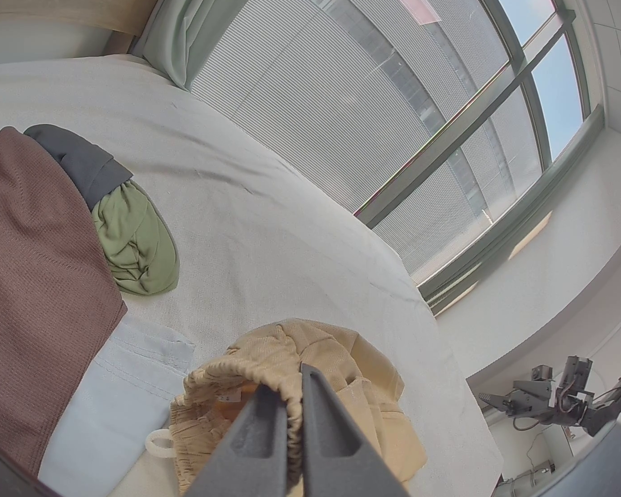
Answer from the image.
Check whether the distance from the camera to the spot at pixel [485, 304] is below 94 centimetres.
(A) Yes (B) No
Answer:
B
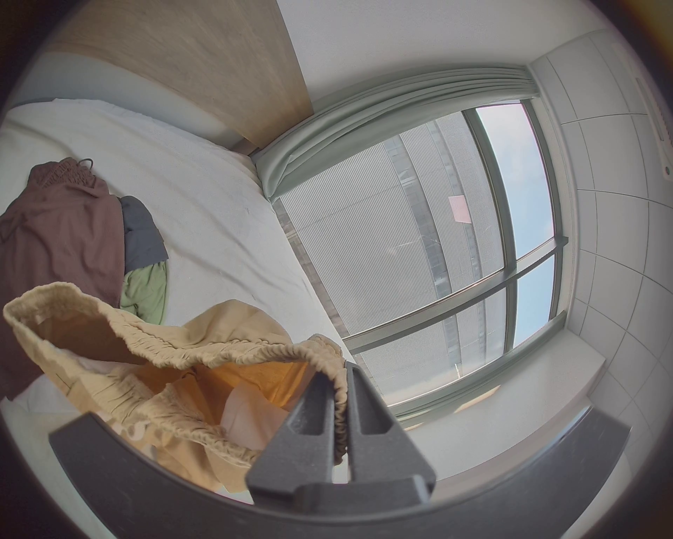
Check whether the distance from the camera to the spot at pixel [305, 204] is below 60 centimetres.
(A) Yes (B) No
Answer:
B
